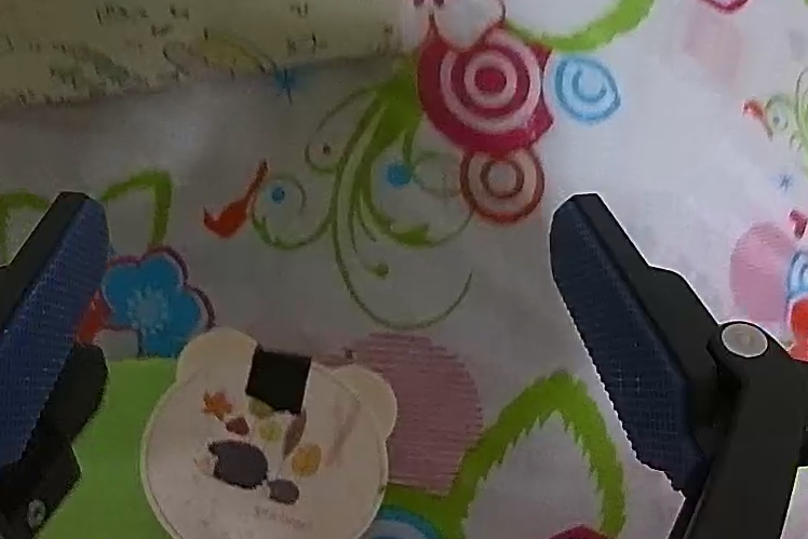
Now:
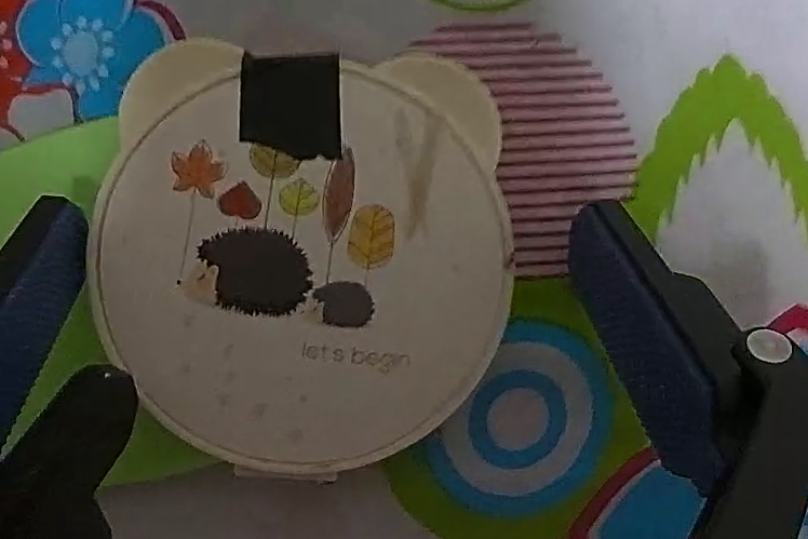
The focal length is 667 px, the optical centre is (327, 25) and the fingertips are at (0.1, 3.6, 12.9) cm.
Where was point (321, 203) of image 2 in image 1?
[283, 436]
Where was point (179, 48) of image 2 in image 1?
[218, 333]
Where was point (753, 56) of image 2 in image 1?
[580, 370]
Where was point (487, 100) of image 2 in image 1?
[391, 397]
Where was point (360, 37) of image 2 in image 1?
[322, 333]
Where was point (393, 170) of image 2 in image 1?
[328, 426]
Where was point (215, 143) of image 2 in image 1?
[231, 392]
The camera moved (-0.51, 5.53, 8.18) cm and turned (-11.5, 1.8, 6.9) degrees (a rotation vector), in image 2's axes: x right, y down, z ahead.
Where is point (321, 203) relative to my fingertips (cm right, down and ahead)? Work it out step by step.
Match in image 1: (283, 436)
Lens distortion: too large to triangulate
Depth ≈ 10.8 cm
Right of the camera = (x − centre x) × depth / focal length = (321 − 327) × 10.8 / 667 = -0.1 cm
Down from the camera = (y − centre y) × depth / focal length = (203 − 25) × 10.8 / 667 = 2.9 cm
Offset = (right, down, depth) − fingertips = (-0.1, 2.9, 10.8) − (0.1, 3.6, 12.9) = (-0.2, -0.7, -2.1) cm
Between the fingers? maybe
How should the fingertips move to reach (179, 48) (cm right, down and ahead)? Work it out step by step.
Match in image 1: (218, 333)
Lens distortion: too large to triangulate
Depth ≈ 11.9 cm
Right of the camera = (x − centre x) × depth / focal length = (179 − 327) × 11.9 / 667 = -2.6 cm
Down from the camera = (y − centre y) × depth / focal length = (48 − 25) × 11.9 / 667 = 0.4 cm
Offset = (right, down, depth) − fingertips = (-2.6, 0.4, 11.9) − (0.1, 3.6, 12.9) = (-2.7, -3.2, -1.0) cm
Between the fingers? no
